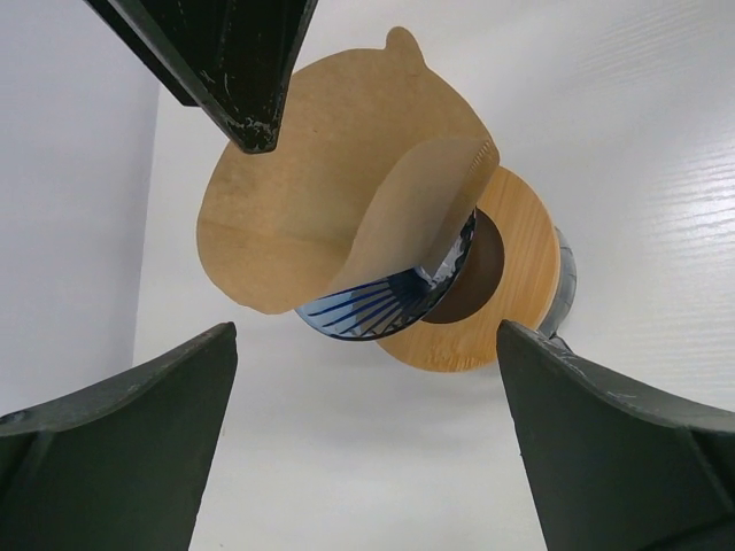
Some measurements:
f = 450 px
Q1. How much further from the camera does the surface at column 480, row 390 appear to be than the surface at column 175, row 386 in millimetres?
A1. The depth gap between the surface at column 175, row 386 and the farther surface at column 480, row 390 is 227 millimeters.

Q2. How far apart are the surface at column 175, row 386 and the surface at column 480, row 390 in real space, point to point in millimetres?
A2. The segment joining the surface at column 175, row 386 and the surface at column 480, row 390 has a length of 265 millimeters.

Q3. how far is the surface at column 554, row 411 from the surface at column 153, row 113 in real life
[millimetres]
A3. The 3D distance between the surface at column 153, row 113 and the surface at column 554, row 411 comes to 678 millimeters.

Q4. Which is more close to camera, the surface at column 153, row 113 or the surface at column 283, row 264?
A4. Out of the surface at column 153, row 113 and the surface at column 283, row 264, closest to the camera is the surface at column 283, row 264.

